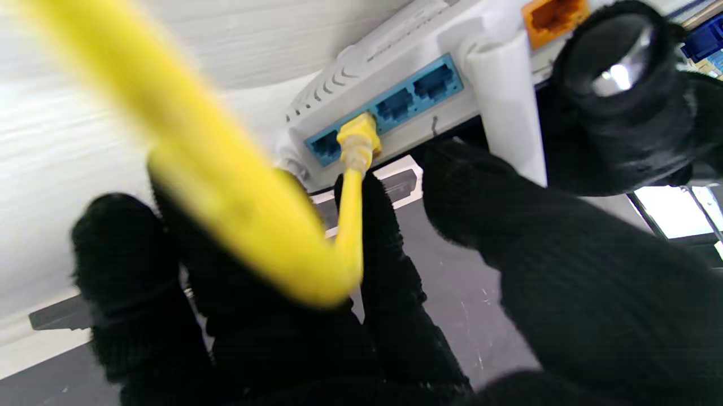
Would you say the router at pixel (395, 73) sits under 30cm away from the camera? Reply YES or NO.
YES

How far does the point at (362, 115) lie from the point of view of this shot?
roughly 11.7cm

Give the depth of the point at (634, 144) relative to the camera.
roughly 10.4cm

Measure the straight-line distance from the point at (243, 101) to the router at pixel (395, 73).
roughly 12.6cm

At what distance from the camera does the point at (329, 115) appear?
roughly 12.1cm

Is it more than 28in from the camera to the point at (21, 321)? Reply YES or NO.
NO

